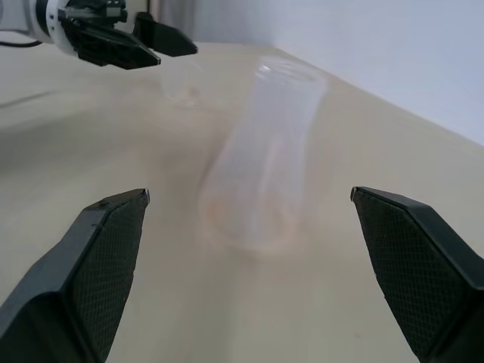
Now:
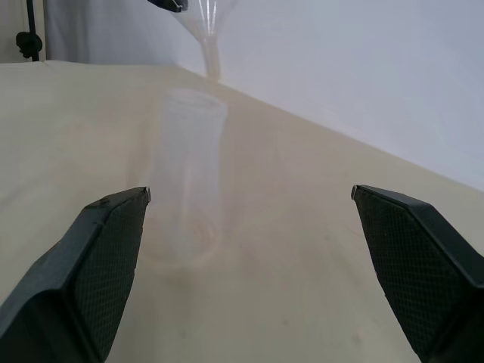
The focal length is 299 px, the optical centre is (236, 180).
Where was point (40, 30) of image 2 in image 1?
[154, 10]
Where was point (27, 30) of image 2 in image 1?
[144, 10]
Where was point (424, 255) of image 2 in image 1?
on the gripper
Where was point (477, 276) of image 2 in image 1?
on the gripper
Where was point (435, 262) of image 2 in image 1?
on the gripper
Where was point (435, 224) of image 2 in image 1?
on the gripper
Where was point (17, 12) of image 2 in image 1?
out of view
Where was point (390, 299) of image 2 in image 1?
on the gripper
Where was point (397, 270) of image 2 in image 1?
on the gripper
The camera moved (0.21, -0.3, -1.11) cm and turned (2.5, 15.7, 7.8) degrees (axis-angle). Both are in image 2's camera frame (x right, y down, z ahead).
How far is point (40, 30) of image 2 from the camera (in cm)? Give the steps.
In image 1: (154, 10)
Lens distortion: small
Corrected for the turn = (154, 10) rotated by (-2.5, -15.7, -7.8) degrees = (34, 25)
Disparity in x = 34 - 40 = -6 px, too small to triangulate
Depth by eye ≈ 97.1 cm
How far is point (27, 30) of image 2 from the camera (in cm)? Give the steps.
In image 1: (144, 10)
Lens distortion: small
Corrected for the turn = (144, 10) rotated by (-2.5, -15.7, -7.8) degrees = (22, 25)
Disparity in x = 22 - 27 = -5 px, too small to triangulate
Depth by eye ≈ 94.9 cm
